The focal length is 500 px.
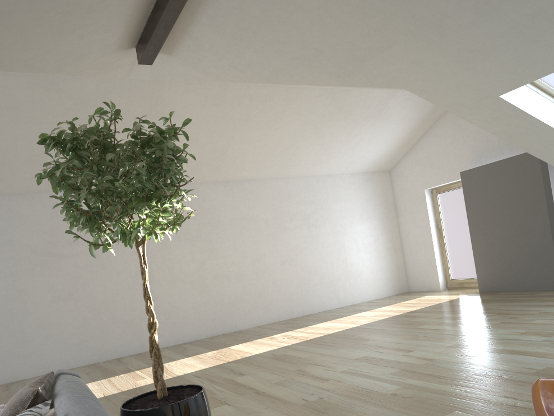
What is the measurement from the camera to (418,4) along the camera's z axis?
165 inches

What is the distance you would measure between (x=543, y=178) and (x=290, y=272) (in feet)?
15.6

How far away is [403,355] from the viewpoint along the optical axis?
15.9ft

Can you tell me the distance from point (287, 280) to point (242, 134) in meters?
3.03

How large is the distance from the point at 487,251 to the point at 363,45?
526cm

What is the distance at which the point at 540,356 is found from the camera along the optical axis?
3949mm

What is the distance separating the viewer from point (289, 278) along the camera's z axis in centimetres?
968

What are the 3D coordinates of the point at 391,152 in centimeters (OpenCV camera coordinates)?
(242, -116, 1049)

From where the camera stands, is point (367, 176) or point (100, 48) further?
point (367, 176)

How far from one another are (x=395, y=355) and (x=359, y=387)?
109 cm

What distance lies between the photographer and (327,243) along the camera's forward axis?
33.4ft

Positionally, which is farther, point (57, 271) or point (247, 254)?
point (247, 254)

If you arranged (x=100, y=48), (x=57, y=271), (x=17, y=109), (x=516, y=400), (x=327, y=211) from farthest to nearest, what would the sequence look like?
(x=327, y=211) → (x=57, y=271) → (x=17, y=109) → (x=100, y=48) → (x=516, y=400)

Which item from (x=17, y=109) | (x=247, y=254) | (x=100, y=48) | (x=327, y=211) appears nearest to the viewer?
(x=100, y=48)

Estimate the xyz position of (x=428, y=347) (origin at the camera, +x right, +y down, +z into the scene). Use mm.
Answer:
(1580, 1453, 4992)

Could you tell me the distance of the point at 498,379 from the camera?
353 cm

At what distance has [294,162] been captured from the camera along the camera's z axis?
378 inches

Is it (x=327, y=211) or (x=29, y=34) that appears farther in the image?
(x=327, y=211)

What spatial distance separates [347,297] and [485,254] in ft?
9.65

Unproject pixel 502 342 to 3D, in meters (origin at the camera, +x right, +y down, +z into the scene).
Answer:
(2.21, 1.32, 4.67)

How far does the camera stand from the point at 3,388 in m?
6.98

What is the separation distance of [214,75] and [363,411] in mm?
4176

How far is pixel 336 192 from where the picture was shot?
10513 mm
